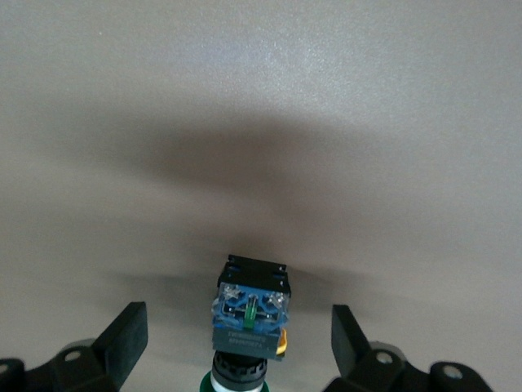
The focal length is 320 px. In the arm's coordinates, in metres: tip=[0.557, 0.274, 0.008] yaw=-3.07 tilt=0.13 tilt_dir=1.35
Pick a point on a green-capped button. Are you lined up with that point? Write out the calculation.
Green-capped button: pixel (253, 315)
Going straight down, the gripper lands at: (242, 312)
Gap right in the image ≈ 0.006 m
Gap up in the image ≈ 0.007 m
Image right, in the arm's axes = (cos(yaw), sin(yaw)) = (cos(-3.07), sin(-3.07)) = (-0.997, -0.072)
Image up, in the arm's axes = (-sin(yaw), cos(yaw)) = (0.072, -0.997)
Move = gap right × image right + gap up × image up = 0.006 × (-0.997, -0.072) + 0.007 × (0.072, -0.997) = (-0.005, -0.007) m
New position = tip + move = (0.557, 0.274) + (-0.005, -0.007) = (0.552, 0.267) m
Distance to move = √((-0.005)² + (-0.007)²) = 0.009 m
Lined up (within 0.02 m)? 0.009 < 0.02, so yes
